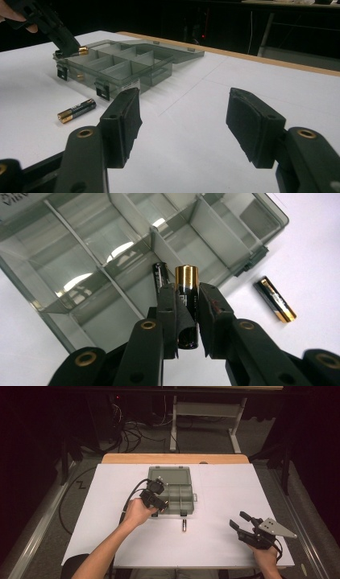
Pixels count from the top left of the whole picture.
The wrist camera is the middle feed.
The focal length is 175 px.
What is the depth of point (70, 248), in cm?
16.1
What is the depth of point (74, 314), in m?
0.151
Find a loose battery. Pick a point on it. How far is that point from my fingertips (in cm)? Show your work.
Where the fingertips would meet: at (185, 301), depth ≈ 11.4 cm
Loose battery: at (276, 299), depth ≈ 16.4 cm
Ahead = object depth - fingertip depth = 16.4 - 11.4 = 5.0 cm
Right of the fingertips ≈ 9.1 cm
Down from the fingertips ≈ 0.2 cm
Distance = √(ahead² + right² + down²) = √(5.0² + 9.1² + 0.2²) = 10.4 cm
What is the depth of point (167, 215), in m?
0.178
